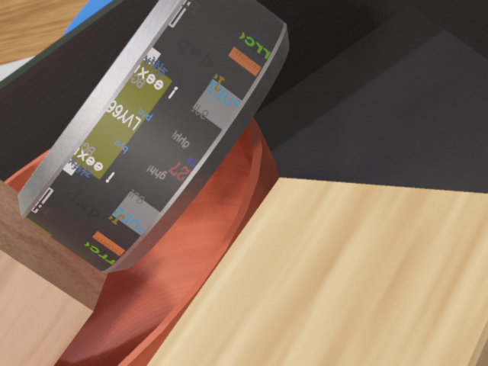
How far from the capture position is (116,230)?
27.6 cm

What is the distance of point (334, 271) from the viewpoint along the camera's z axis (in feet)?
0.65

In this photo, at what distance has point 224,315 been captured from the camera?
19.6 centimetres

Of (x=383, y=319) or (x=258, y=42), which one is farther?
(x=258, y=42)

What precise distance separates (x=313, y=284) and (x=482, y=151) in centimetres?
17.1

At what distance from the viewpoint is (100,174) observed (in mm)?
268

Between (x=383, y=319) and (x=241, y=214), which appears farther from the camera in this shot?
(x=241, y=214)

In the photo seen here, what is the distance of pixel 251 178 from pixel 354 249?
9.7 centimetres

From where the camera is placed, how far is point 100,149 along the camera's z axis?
26.5 centimetres

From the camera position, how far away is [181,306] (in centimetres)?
26.6

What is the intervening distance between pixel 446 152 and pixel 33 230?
13.5 cm

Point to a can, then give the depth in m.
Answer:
(155, 128), 0.264 m

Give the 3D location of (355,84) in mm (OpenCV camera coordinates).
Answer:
(44, -39, 434)

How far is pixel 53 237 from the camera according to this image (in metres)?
0.30

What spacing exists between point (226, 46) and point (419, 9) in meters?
0.19

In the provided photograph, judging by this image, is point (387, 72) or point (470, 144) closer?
point (470, 144)

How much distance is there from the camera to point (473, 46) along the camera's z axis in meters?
0.40

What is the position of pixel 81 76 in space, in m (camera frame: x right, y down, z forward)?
(-0.064, -0.042, 0.440)
